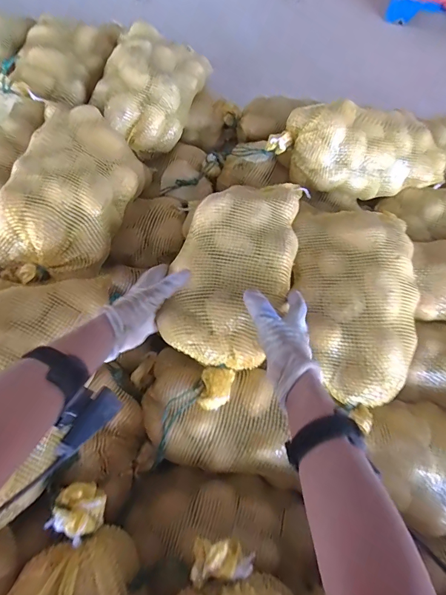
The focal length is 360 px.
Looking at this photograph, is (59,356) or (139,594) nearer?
(59,356)

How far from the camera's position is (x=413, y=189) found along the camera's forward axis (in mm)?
741

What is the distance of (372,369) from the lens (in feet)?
1.678

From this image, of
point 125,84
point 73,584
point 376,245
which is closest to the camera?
point 73,584

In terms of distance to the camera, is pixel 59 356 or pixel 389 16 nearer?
pixel 59 356

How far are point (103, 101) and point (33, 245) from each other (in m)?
0.331

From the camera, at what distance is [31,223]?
523 millimetres

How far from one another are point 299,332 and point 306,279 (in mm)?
183

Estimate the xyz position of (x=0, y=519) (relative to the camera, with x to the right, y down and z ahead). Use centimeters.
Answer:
(-25.3, 25.2, 42.4)

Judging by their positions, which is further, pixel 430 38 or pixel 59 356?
pixel 430 38

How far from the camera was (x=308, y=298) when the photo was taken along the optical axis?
1.861 feet

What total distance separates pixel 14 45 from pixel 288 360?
33.60 inches

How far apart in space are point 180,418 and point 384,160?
59.9 cm

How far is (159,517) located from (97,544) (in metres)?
0.121

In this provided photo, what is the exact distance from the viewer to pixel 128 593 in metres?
0.436

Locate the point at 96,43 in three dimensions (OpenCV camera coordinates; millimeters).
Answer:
(-273, -548, 778)

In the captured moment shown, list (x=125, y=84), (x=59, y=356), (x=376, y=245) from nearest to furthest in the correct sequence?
(x=59, y=356) < (x=376, y=245) < (x=125, y=84)

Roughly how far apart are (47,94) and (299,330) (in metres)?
0.666

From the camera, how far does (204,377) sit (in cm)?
51.1

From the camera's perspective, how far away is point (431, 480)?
49.2 centimetres

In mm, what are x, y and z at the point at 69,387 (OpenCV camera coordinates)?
(-147, 86, 353)

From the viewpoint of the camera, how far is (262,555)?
486 mm

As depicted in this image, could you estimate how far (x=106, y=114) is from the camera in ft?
2.211
